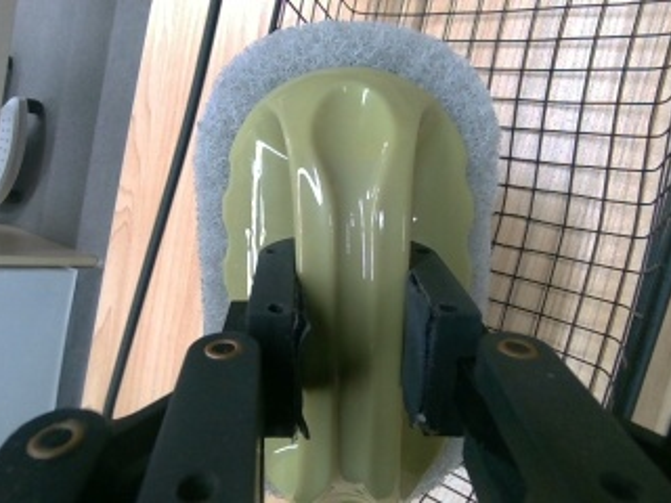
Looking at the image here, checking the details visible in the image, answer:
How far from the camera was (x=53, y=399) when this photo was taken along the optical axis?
47.22 inches

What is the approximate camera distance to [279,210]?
10.1 centimetres

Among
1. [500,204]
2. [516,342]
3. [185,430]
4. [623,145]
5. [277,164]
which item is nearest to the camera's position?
[185,430]

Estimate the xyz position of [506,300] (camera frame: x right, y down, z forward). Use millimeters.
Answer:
(76, 22, 211)

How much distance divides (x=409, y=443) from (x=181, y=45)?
321mm

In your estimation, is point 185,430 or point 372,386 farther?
point 372,386

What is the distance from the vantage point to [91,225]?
1.324 metres

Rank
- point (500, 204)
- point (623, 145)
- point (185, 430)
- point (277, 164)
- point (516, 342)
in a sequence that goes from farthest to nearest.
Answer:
1. point (500, 204)
2. point (623, 145)
3. point (277, 164)
4. point (516, 342)
5. point (185, 430)

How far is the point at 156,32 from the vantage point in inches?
13.22

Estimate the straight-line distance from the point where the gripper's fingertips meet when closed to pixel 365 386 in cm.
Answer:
3.1

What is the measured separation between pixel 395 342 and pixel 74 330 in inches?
54.21

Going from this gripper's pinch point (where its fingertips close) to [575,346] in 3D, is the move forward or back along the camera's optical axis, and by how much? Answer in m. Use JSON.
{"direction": "forward", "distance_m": 0.083}

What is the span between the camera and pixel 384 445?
0.302ft

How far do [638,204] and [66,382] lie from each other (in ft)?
4.614

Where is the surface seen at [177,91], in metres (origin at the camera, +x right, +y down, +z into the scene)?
(-0.115, -0.117, 0.322)

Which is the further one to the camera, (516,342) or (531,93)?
(531,93)

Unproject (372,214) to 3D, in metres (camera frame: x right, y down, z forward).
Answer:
(0.007, -0.007, 0.087)

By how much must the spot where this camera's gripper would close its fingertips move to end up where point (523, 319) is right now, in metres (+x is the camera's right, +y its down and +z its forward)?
(0.082, 0.022, 0.093)

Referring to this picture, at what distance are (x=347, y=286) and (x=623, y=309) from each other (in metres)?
0.151

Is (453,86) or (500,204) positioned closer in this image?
(453,86)

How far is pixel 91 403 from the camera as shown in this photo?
35.8 centimetres

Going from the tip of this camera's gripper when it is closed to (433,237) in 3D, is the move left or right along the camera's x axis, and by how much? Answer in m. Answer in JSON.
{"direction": "right", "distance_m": 0.022}

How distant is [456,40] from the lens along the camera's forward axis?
22.3 centimetres

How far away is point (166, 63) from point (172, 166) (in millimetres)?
80

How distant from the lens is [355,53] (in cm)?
10.0

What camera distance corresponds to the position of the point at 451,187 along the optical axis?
0.339 ft

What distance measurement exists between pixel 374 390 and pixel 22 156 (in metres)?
1.783
